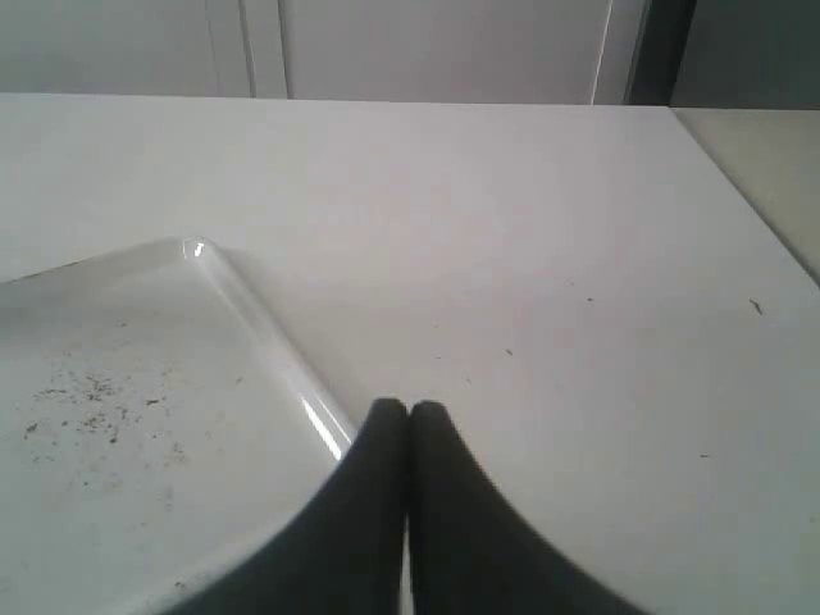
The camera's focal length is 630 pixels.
how far is the tray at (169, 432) off the gripper centerline, left or right in centimeters? No need to be exact. Return JSON. Use signs: + is right. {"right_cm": -12}
Range to the tray in centimeters? No need to be exact. Return JSON. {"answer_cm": 31}
